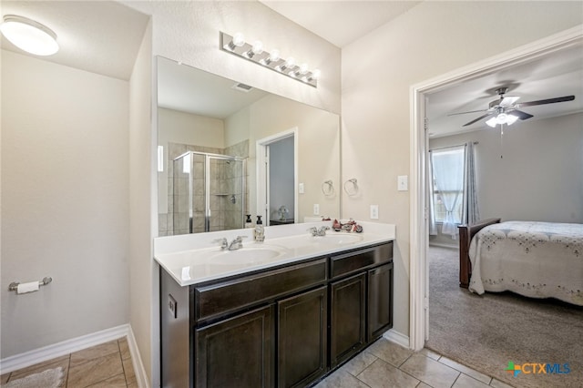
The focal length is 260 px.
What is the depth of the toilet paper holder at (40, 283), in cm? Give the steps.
Endpoints: (7, 288), (51, 281)
Physical span: about 33.1 cm
Span in pixels = sqrt((51 - 7)^2 + (288 - 281)^2) = 45 px
Distance = focal length * physical span / span in pixels = 260 * 33.1 / 45 = 191.2 cm
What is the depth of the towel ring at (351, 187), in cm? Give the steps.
Endpoints: (351, 178), (351, 196)
Physical span: about 17.3 cm
Span in pixels = 196 - 178 = 18 px
Distance = focal length * physical span / span in pixels = 260 * 17.3 / 18 = 249.9 cm
